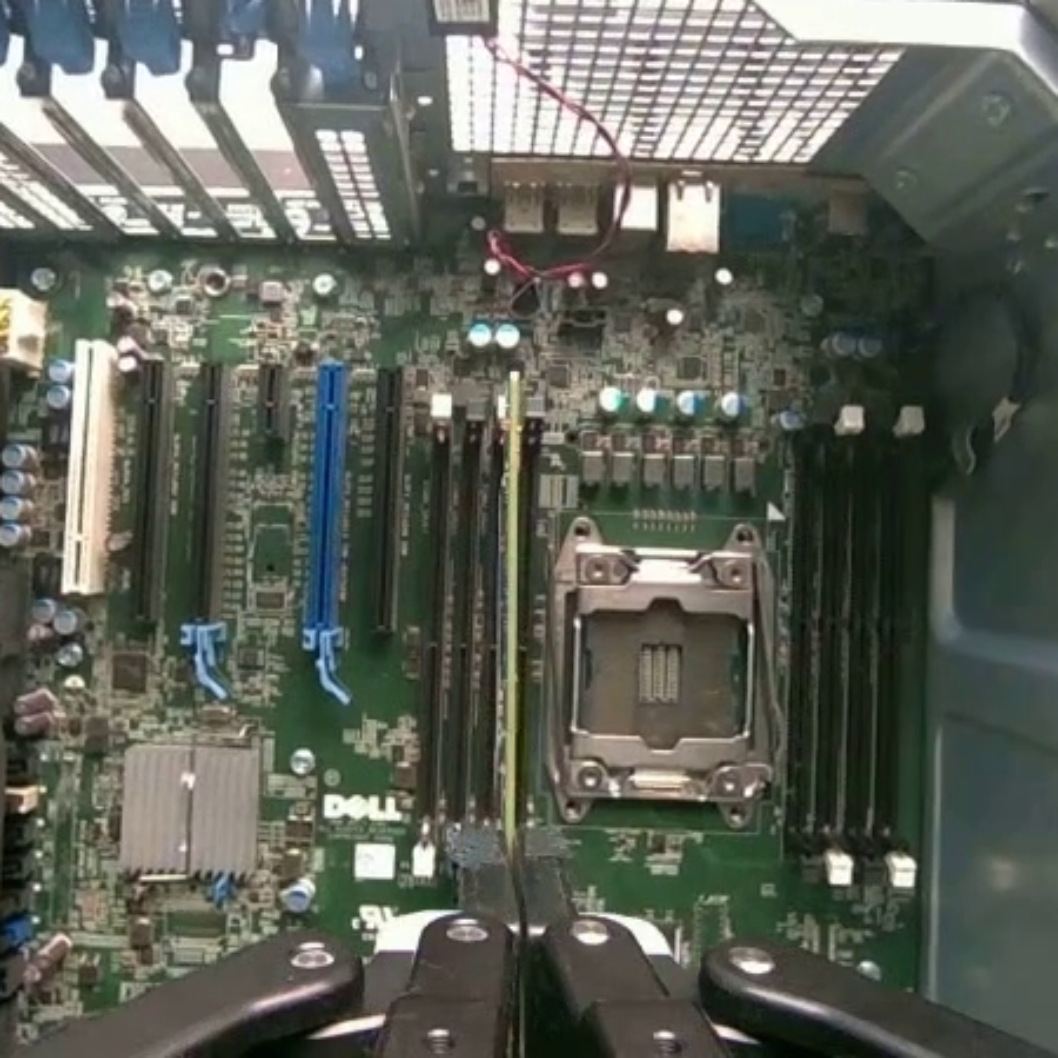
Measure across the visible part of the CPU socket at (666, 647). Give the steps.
Physical size: about 8.4 cm
Edges: (660, 799), (671, 550)
Size in pixels = sqrt((671 - 660)^2 + (799 - 550)^2) = 249 px
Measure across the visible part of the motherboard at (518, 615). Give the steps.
Physical size: about 30.7 cm
Edges: (34, 642), (919, 593)
Size in pixels = sqrt((919 - 34)^2 + (642 - 593)^2) = 886 px
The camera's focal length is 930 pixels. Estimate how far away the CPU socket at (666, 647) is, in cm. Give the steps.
Depth = focal length * physical size / size in pixels = 930 * 8.4 / 249 = 31.4 cm
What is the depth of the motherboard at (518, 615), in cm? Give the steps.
Depth = focal length * physical size / size in pixels = 930 * 30.7 / 886 = 32.2 cm
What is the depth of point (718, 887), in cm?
31.5
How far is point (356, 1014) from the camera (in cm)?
8.5
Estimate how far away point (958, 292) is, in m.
0.304
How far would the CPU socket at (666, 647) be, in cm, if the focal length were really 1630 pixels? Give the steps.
Depth = focal length * physical size / size in pixels = 1630 * 8.4 / 249 = 55.0 cm
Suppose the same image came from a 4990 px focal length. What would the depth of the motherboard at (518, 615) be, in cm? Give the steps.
Depth = focal length * physical size / size in pixels = 4990 * 30.7 / 886 = 172.9 cm
